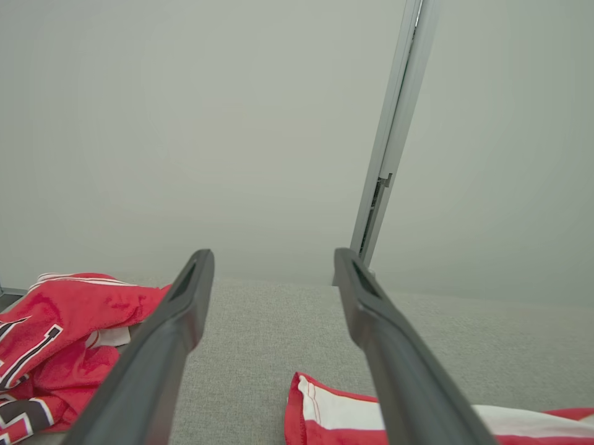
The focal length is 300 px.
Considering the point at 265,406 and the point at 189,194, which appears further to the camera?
the point at 189,194

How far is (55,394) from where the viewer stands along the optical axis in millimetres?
205

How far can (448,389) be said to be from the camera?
5.9cm

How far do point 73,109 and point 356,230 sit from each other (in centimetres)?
70.2

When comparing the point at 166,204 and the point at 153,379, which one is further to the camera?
the point at 166,204

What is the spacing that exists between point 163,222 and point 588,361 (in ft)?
2.648

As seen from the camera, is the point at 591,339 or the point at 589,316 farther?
the point at 589,316

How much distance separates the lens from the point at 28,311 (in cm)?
22.0

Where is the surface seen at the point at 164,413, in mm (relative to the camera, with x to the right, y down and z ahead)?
(-28, 41, 61)

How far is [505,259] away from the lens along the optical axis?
2.779 ft

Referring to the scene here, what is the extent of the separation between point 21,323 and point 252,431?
19.3 centimetres

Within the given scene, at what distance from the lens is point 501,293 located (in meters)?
0.880

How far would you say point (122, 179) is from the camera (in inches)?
26.90

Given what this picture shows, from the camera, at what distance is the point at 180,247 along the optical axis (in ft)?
2.474

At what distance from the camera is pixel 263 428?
9.15 inches

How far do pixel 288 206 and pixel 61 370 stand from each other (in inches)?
22.61

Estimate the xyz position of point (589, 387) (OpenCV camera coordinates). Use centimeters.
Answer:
(33.7, 18.9, 33.7)
